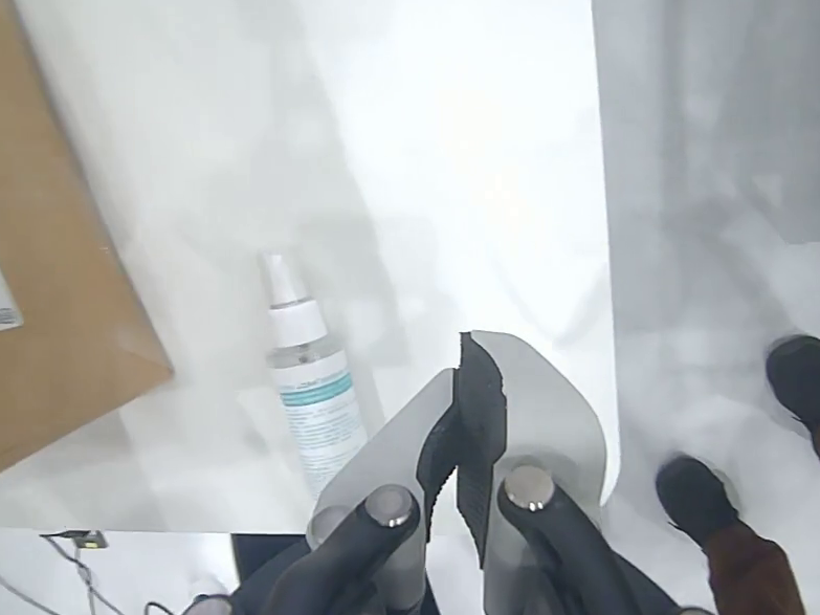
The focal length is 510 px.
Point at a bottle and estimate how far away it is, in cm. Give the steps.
Pixel: (310, 370)
Edges: (273, 380), (344, 356)
Size in the image = sqrt((344 - 273)^2 + (380 - 356)^2) = 75 px
Physical size ≈ 3.6 cm
Depth = focal length * physical size / size in the image = 510 * 3.6 / 75 = 24.5 cm
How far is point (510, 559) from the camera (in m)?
0.088
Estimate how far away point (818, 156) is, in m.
0.693
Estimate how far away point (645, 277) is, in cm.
79.3
